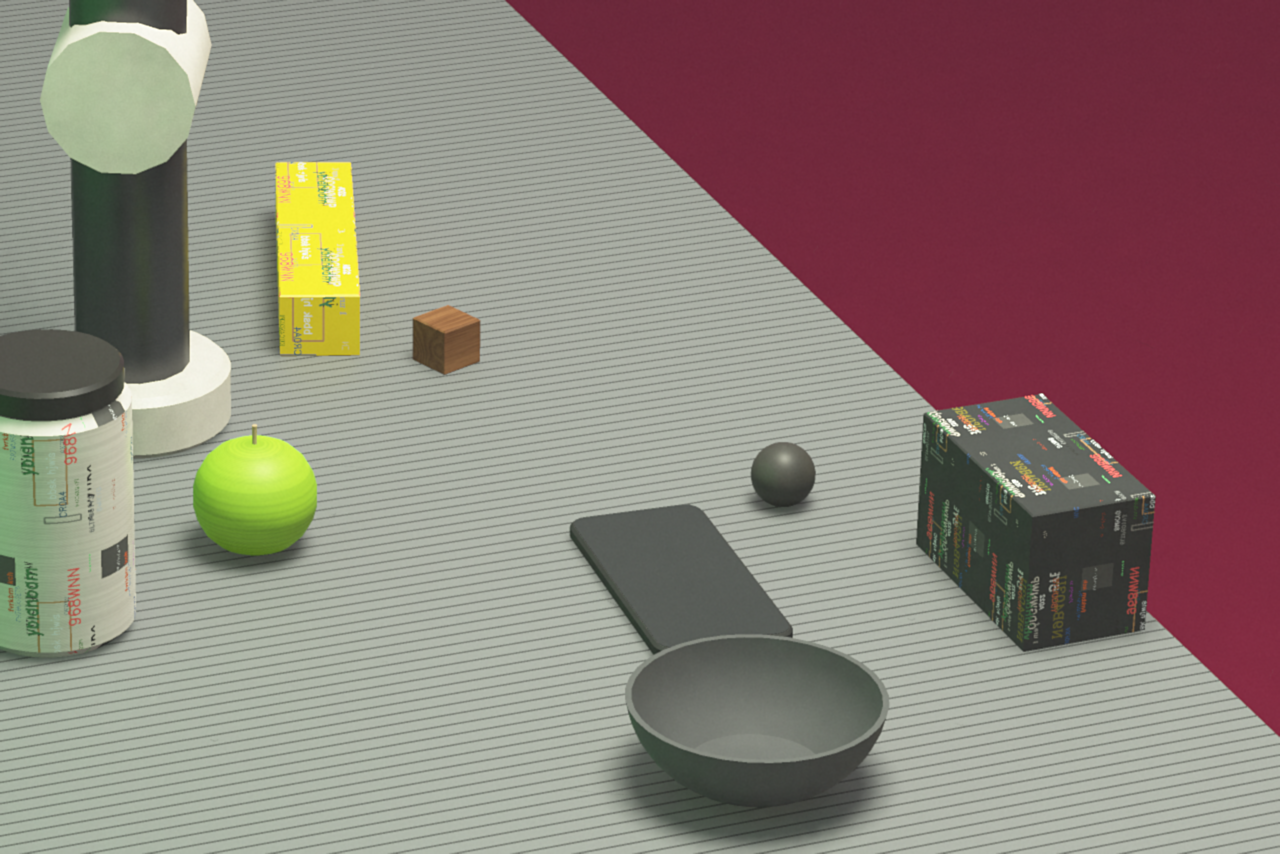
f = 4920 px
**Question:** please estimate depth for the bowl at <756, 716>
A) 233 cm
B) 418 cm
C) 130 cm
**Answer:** A) 233 cm

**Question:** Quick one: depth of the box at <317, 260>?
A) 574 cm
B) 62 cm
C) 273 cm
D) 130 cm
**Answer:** C) 273 cm

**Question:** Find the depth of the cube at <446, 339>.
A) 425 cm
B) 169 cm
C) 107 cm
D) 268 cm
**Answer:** D) 268 cm

